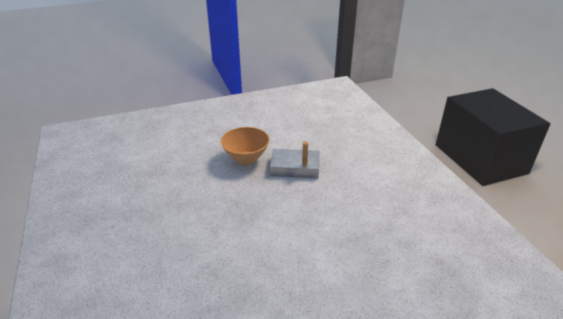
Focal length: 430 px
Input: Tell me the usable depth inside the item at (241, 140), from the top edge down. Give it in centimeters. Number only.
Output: 5.1
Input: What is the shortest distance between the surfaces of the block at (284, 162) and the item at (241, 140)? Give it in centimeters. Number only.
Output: 1.8
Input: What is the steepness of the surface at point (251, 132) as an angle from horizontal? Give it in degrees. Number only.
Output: 66
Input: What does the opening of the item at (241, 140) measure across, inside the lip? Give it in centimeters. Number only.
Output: 10.8
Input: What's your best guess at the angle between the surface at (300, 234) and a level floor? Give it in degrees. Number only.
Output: 0
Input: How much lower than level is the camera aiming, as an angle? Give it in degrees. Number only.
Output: 36
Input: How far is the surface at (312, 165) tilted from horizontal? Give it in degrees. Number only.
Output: 2
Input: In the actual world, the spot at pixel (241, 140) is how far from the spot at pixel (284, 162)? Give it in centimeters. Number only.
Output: 13.5
